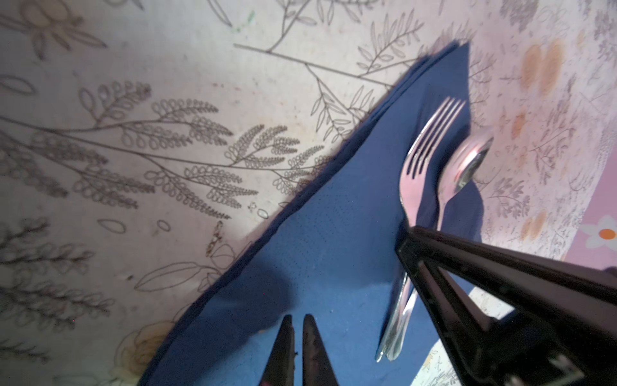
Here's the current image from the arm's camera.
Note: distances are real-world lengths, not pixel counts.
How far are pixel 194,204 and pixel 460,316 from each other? 14.0cm
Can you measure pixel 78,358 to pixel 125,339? 1.3cm
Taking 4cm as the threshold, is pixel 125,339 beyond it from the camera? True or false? true
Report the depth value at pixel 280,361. 6.7cm
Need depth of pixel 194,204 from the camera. 7.5cm
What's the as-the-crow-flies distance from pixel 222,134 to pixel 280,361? 7.1cm
